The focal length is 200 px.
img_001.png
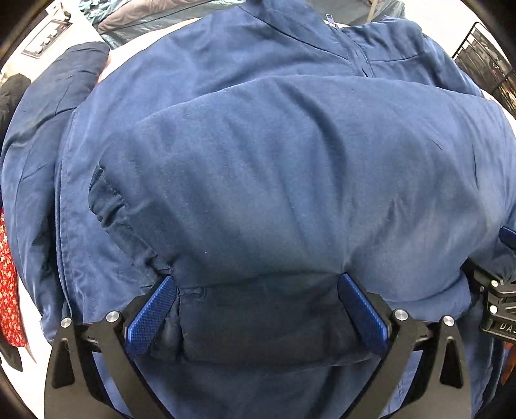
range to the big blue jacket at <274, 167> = 9.6 cm
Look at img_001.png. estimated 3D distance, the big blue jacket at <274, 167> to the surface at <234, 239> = 4.1 cm
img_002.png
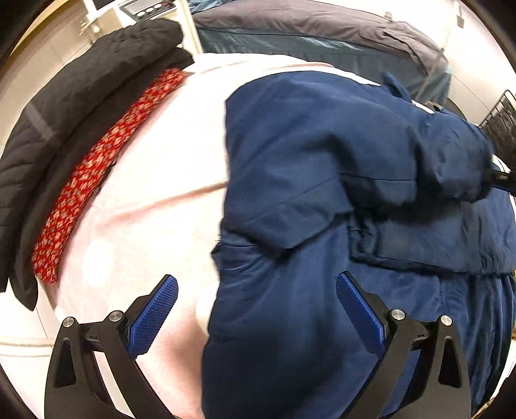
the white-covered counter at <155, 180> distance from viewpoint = 23.7 cm
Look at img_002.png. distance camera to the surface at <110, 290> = 19.7 cm
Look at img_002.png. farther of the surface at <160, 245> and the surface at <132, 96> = The surface at <132, 96>
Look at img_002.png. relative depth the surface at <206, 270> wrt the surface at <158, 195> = -3.7 cm
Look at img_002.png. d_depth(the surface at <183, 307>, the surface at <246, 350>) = 4.8 cm
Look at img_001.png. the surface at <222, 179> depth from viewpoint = 9.3 cm
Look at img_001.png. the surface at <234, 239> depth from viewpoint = 9.5 cm
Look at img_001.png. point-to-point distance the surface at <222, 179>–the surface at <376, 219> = 8.6 cm
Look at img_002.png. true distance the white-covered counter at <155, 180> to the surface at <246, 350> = 22.9 cm
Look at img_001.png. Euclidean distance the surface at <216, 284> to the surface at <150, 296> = 3.9 cm
